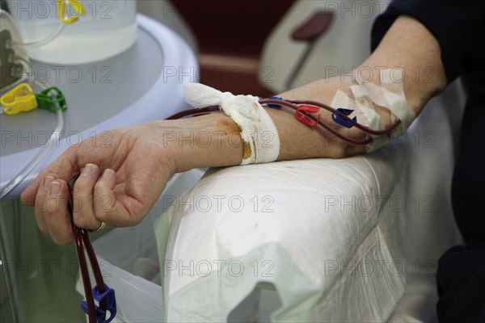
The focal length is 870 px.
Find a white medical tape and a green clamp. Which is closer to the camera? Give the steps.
White medical tape: at (243, 118), depth ≈ 95.2 cm
Green clamp: at (51, 99), depth ≈ 106.4 cm
Compare the depths: 95.2 < 106.4
Closer: white medical tape
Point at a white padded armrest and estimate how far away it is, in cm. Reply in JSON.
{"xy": [286, 241], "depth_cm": 82.7}
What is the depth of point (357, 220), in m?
0.920
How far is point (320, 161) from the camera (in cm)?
98.6
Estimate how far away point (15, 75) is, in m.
1.127
